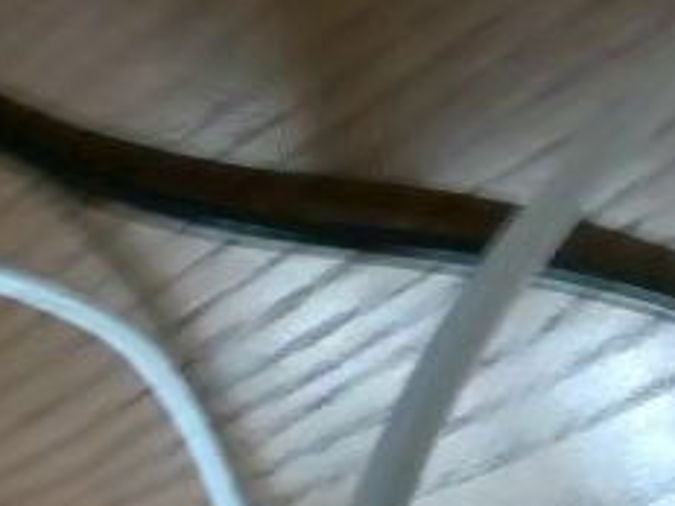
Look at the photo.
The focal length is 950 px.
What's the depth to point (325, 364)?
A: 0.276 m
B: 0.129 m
B
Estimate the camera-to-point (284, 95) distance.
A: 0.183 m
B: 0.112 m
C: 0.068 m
B
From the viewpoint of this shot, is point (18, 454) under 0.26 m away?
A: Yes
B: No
A
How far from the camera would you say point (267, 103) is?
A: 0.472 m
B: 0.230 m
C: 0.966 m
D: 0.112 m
D
